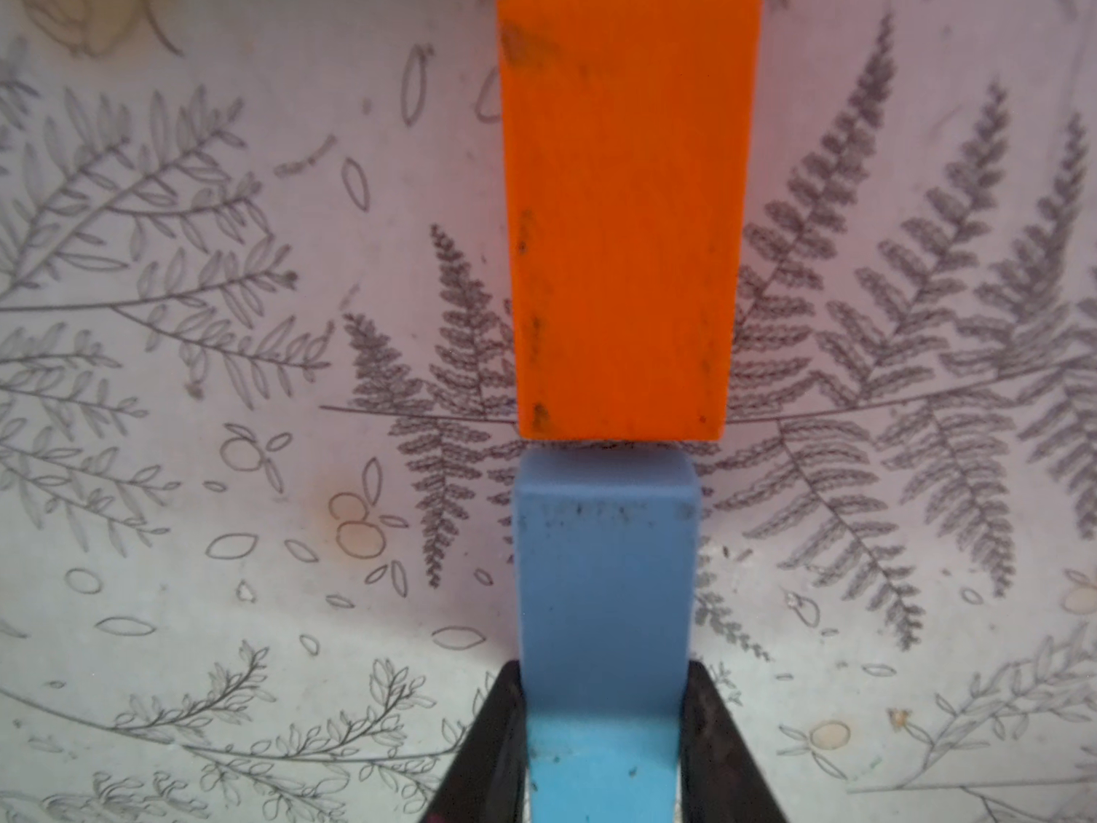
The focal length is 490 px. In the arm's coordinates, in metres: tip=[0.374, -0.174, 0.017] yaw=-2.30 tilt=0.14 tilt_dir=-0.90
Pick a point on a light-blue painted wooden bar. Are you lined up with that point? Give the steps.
Light-blue painted wooden bar: pixel (608, 570)
Going straight down, the gripper lands at: (607, 679)
Offset right in the image ≈ 0.000 m
Offset up in the image ≈ 0.031 m
Image right, in the arm's axes = (cos(yaw), sin(yaw)) = (cos(-2.30), sin(-2.30)) = (-0.666, -0.746)
Image up, in the arm's axes = (-sin(yaw), cos(yaw)) = (0.746, -0.666)
Move = offset right × image right + offset up × image up = 0.000 × (-0.666, -0.746) + 0.031 × (0.746, -0.666) = (0.023, -0.021) m
Goal = tip + move = (0.374, -0.174) + (0.023, -0.021) = (0.397, -0.195) m
Length of the move = √(0.023² + (-0.021)²) = 0.031 m
Lined up (within 0.02 m)? 0.031 ≥ 0.02, so no
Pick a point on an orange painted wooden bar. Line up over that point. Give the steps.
Orange painted wooden bar: pixel (622, 214)
Going straight down, the gripper lands at: (607, 679)
Offset right in the image ≈ 0.002 m
Offset up in the image ≈ 0.080 m
Image right, in the arm's axes = (cos(yaw), sin(yaw)) = (cos(-2.30), sin(-2.30)) = (-0.666, -0.746)
Image up, in the arm's axes = (-sin(yaw), cos(yaw)) = (0.746, -0.666)
Move = offset right × image right + offset up × image up = 0.002 × (-0.666, -0.746) + 0.080 × (0.746, -0.666) = (0.058, -0.055) m
Goal = tip + move = (0.374, -0.174) + (0.058, -0.055) = (0.432, -0.229) m
Length of the move = √(0.058² + (-0.055)²) = 0.080 m
Lined up before the move (within 0.02 m)? 0.080 ≥ 0.02, so no
